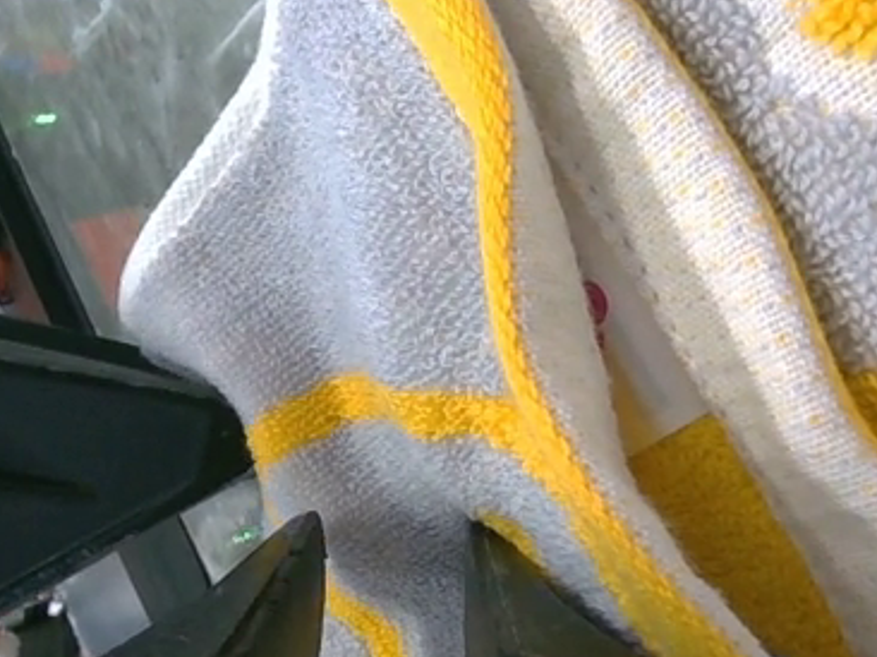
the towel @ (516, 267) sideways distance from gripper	Right by 0.015 m.
